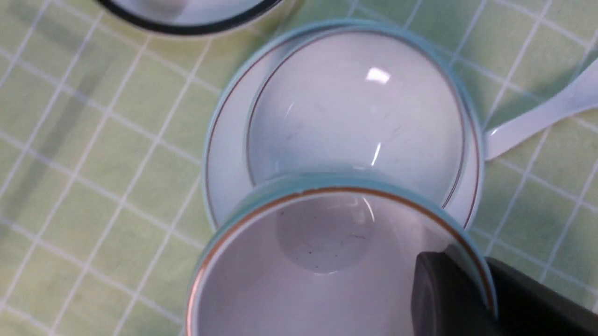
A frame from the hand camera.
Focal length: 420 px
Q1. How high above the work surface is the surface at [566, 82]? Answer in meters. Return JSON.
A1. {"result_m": 0.000}

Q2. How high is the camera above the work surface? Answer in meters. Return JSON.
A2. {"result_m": 0.275}

